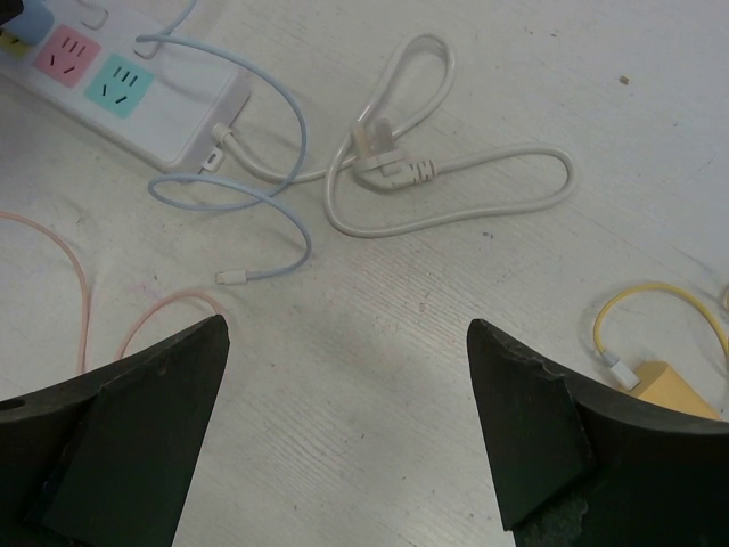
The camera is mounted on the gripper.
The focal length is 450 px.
<question>If you spun the picture half a turn, which of the yellow plug at pixel (662, 386) or the power strip at pixel (157, 107) would sit higher in the frame?</question>
<answer>The yellow plug.</answer>
<question>If a robot told to pick up whichever of the power strip at pixel (157, 107) or the blue plug at pixel (31, 25) is on the left grabbed the wrong one, which did it grab?</question>
<answer>The power strip.</answer>
<question>Which piece, left or right, would the power strip at pixel (157, 107) land in if the picture were sliced top to bottom at a point between the yellow plug at pixel (662, 386) and the power strip at pixel (157, 107)?</question>
<answer>Left.</answer>
<question>Suppose the robot spins its wrist half a turn around the camera's viewing axis. Would the blue plug at pixel (31, 25) then appear right or left of the yellow plug at pixel (662, 386)?</question>
<answer>Right.</answer>
